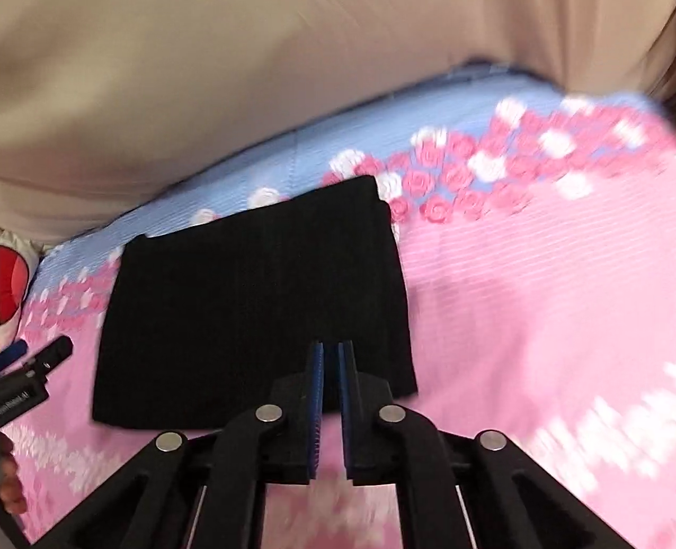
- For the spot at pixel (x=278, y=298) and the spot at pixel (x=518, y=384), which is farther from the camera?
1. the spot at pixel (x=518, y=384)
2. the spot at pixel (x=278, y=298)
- 2. the spot at pixel (x=278, y=298)
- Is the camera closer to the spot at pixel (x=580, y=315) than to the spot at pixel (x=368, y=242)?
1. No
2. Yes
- 2. Yes
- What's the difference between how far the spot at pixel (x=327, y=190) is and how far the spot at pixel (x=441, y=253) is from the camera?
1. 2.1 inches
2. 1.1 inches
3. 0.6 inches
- 1. 2.1 inches
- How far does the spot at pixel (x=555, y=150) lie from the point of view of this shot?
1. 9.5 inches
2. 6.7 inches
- 1. 9.5 inches
